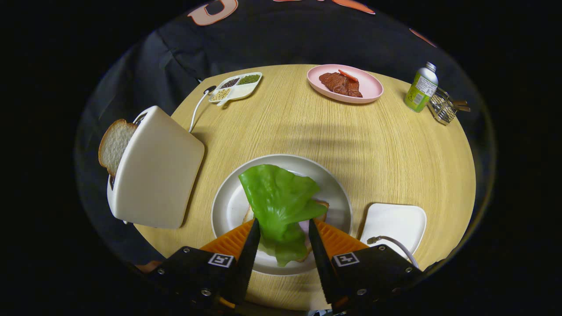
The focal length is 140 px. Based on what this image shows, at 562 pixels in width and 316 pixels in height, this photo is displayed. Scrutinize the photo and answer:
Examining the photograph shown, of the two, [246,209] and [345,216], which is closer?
[345,216]

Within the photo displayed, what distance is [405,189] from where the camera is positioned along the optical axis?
0.19 meters

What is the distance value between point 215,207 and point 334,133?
259 mm

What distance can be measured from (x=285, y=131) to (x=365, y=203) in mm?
211

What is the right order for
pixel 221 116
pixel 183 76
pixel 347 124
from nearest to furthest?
pixel 347 124, pixel 221 116, pixel 183 76

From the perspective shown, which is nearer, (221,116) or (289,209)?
(289,209)

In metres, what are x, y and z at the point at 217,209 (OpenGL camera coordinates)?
(-0.108, -0.084, -0.202)

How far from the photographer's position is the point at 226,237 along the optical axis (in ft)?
0.33

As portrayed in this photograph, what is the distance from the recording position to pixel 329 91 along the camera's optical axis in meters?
0.27

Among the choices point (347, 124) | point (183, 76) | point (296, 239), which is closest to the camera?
point (296, 239)

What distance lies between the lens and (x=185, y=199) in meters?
0.22

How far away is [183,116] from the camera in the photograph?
0.39 meters

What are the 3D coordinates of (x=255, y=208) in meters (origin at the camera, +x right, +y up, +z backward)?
(-0.030, -0.052, -0.137)

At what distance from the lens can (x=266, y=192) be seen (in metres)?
0.14

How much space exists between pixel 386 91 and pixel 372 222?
1.300ft

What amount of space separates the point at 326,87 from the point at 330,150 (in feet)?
0.67

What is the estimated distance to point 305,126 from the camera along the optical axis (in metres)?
0.28

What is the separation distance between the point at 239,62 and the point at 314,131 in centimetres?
66.0

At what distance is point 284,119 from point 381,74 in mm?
444

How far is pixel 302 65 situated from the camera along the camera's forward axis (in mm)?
401

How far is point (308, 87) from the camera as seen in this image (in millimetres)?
328

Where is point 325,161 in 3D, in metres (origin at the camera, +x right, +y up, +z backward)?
(0.068, 0.005, -0.239)

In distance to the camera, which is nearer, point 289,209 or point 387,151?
point 289,209
